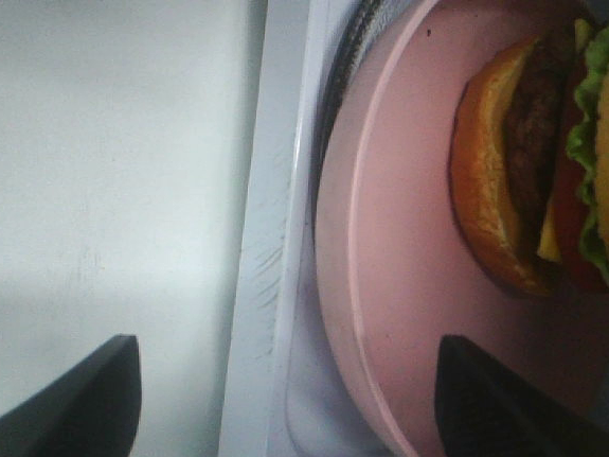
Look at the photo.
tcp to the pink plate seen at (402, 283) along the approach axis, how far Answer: Close to 0.090 m.
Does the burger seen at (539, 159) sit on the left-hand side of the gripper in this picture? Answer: no
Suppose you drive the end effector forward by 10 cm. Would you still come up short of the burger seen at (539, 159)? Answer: no
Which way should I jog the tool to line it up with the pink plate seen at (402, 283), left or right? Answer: The pink plate seen at (402, 283)? right.
